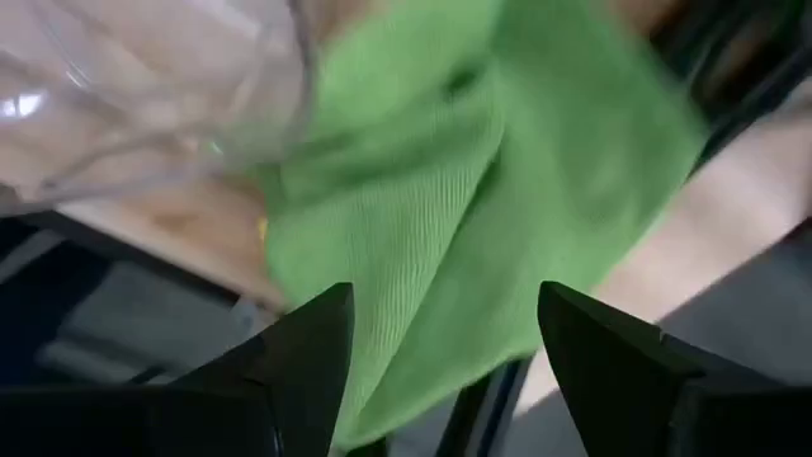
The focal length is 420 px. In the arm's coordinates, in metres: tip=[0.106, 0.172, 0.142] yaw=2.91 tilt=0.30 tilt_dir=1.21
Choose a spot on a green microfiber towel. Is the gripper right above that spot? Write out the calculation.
Green microfiber towel: pixel (472, 158)
Going straight down, the gripper lands at: (444, 115)
Error right in the picture ≈ 0.014 m
Error up in the picture ≈ -0.016 m
Picture right, in the arm's axes = (cos(yaw), sin(yaw)) = (cos(2.91), sin(2.91)) = (-0.973, 0.230)
Picture up, in the arm's axes = (-sin(yaw), cos(yaw)) = (-0.230, -0.973)
Move = error right * picture right + error up * picture up = 0.014 * (-0.973, 0.230) + (-0.016) * (-0.230, -0.973) = (-0.010, 0.019) m
New position = tip + move = (0.106, 0.172) + (-0.010, 0.019) = (0.096, 0.191) m
Length of the move = sqrt((-0.010)^2 + 0.019^2) = 0.021 m
Lined up (within 0.02 m)? 0.021 >= 0.02, so no
